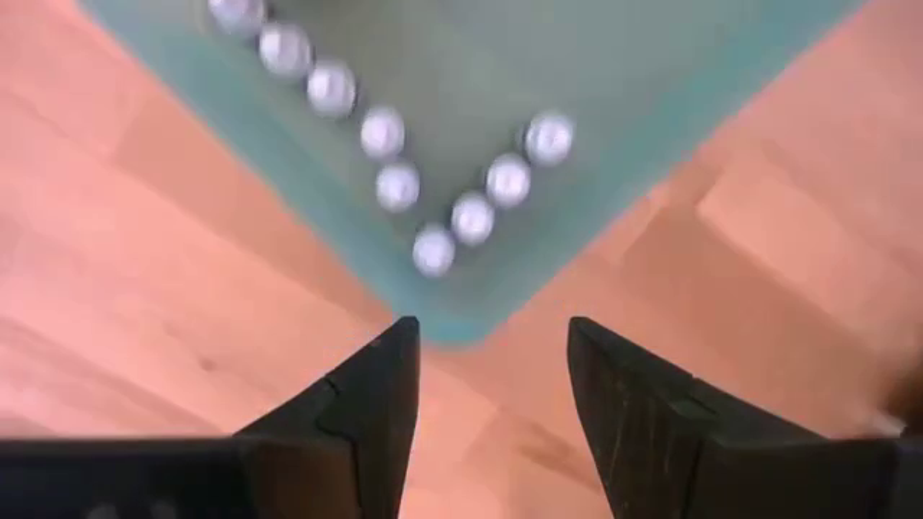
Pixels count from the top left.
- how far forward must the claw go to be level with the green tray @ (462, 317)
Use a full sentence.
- Only counting the approach direction, the green tray @ (462, 317) is forward of the fingertip plane by 4.7 inches.
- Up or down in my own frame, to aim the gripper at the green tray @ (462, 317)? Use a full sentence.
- For pointing at the green tray @ (462, 317), the required vertical shift in the end effector's frame is down.
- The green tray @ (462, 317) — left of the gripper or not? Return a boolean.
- true
